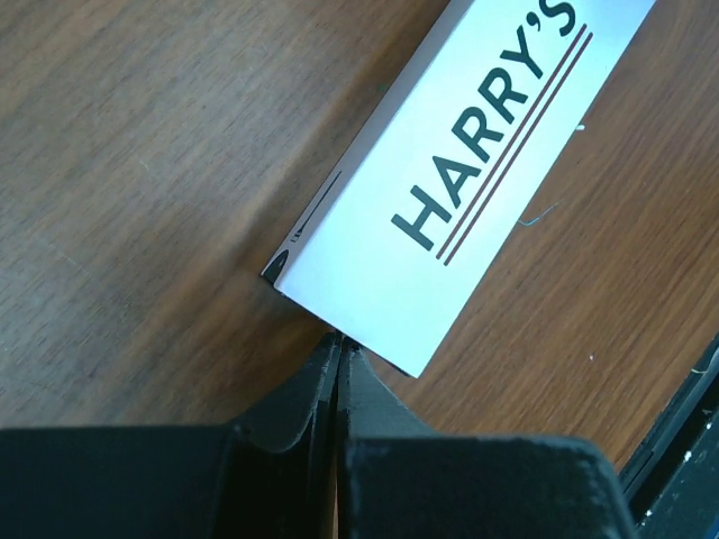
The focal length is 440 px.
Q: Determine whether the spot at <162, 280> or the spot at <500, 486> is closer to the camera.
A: the spot at <500, 486>
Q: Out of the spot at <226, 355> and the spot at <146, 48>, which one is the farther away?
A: the spot at <226, 355>
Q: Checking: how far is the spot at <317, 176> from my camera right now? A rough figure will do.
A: 6 in
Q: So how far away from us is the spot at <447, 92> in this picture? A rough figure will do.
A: 5 in
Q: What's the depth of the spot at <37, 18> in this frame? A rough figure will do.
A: 5 in
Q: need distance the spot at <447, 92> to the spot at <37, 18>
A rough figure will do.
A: 5 in
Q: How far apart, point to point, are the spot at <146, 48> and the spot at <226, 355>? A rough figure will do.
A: 4 in
